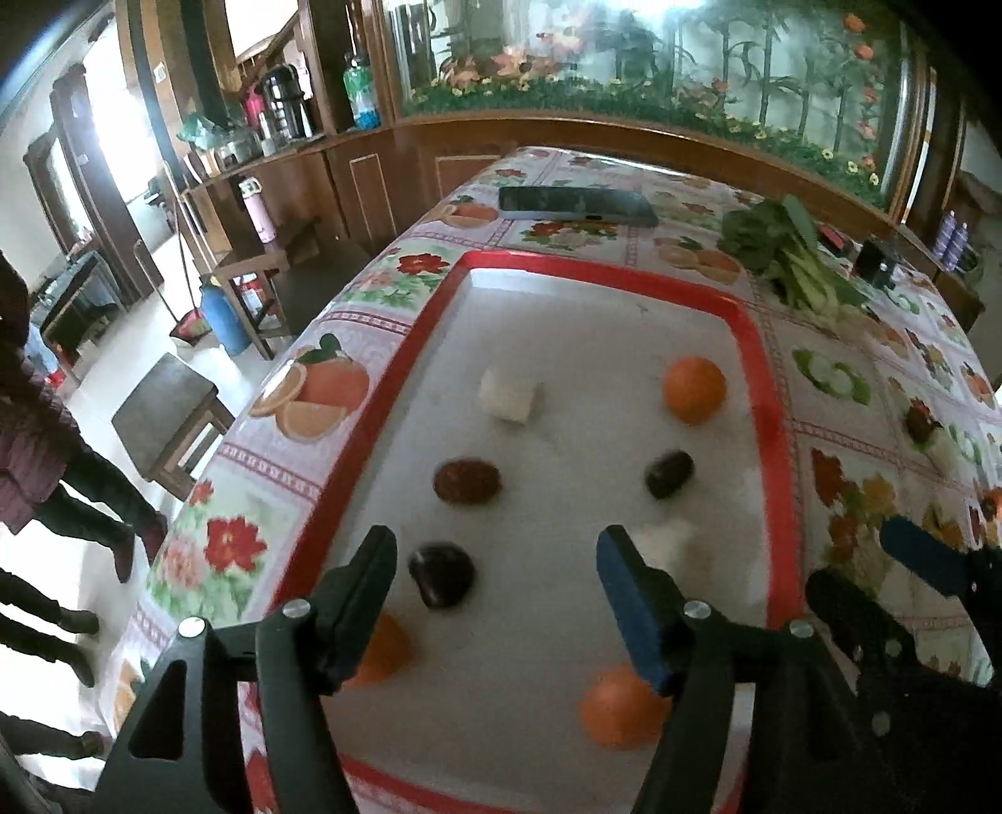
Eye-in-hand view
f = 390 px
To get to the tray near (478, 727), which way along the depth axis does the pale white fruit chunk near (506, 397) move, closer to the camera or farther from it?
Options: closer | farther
closer

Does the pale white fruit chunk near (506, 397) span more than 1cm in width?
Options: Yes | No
Yes

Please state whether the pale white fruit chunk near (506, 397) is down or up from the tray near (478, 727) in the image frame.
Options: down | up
up

